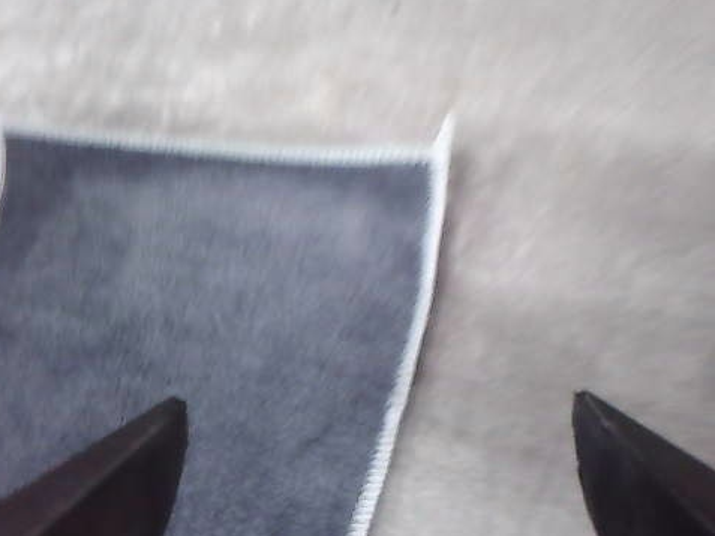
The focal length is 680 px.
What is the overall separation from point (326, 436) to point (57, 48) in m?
0.308

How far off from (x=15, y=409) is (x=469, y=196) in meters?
0.219

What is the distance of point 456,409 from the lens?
230 mm

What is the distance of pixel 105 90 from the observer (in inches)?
14.96

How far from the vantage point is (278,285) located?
28.0cm

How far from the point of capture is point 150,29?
1.264 feet

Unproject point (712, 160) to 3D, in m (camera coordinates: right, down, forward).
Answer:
(0.121, -0.036, 0.227)

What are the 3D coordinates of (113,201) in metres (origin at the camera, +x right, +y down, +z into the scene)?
(-0.121, -0.033, 0.340)

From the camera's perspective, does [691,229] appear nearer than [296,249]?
Yes

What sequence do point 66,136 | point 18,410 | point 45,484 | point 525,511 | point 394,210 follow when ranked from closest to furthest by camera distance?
1. point 45,484
2. point 525,511
3. point 394,210
4. point 18,410
5. point 66,136

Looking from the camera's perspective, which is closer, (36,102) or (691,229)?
(691,229)

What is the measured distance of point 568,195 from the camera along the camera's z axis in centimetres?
24.3

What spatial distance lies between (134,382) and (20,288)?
9.7cm

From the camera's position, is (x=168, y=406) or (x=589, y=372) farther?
(x=589, y=372)

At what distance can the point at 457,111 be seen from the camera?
0.911 ft

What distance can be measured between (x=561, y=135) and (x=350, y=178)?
8.8 cm

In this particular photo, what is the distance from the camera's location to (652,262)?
0.729ft

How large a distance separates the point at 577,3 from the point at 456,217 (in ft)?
0.344

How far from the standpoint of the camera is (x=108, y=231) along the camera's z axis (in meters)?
0.333

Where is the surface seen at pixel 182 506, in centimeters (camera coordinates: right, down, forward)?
(-6.5, 8.9, 25.8)

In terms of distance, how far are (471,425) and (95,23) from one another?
0.334 metres

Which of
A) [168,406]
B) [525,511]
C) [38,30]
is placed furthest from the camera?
[38,30]

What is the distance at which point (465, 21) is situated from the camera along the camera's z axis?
295mm
